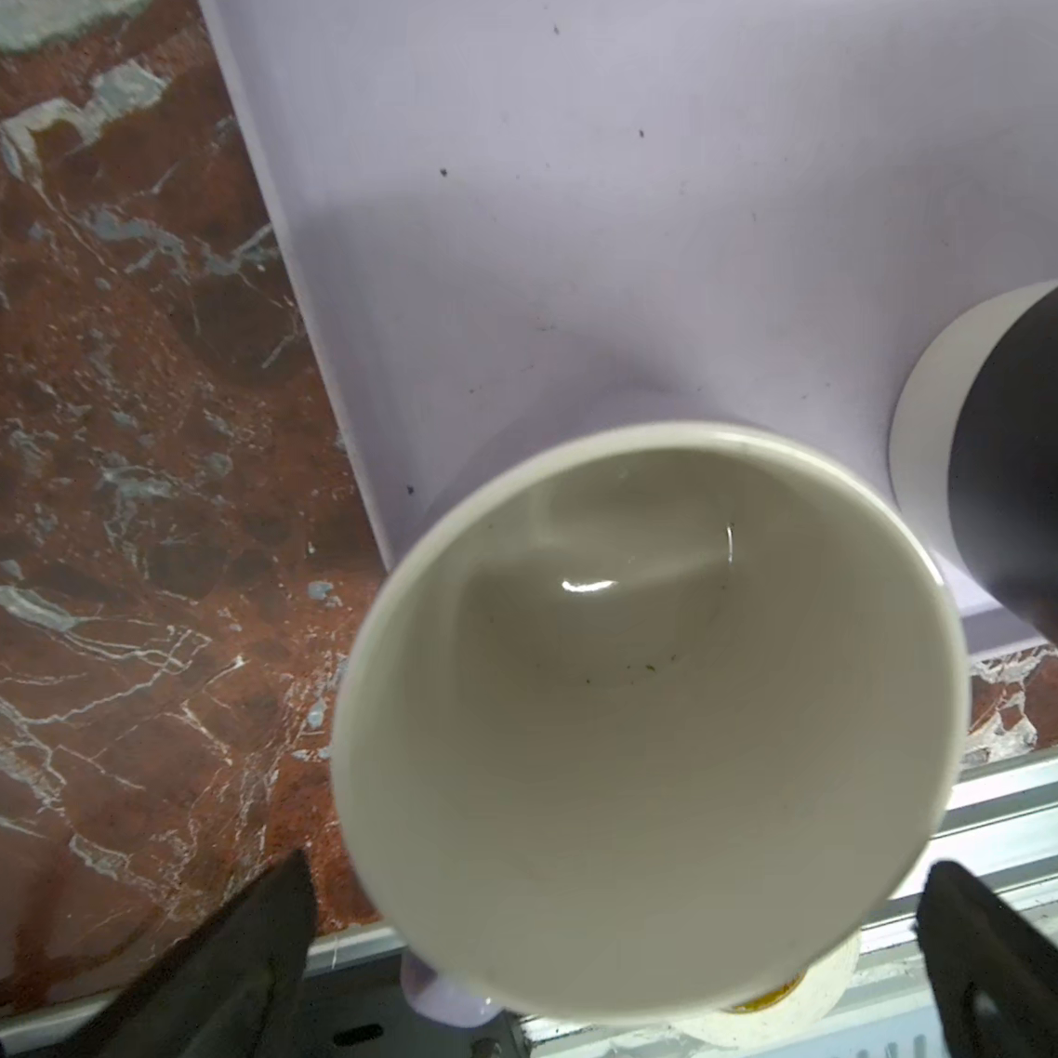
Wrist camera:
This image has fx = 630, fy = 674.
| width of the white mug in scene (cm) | 8.5 |
